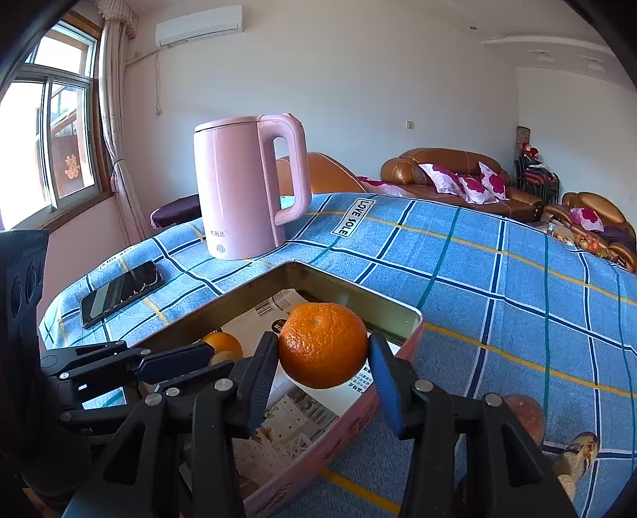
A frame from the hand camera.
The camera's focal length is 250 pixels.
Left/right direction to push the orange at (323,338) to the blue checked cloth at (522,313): right.
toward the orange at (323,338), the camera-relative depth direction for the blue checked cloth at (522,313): closer
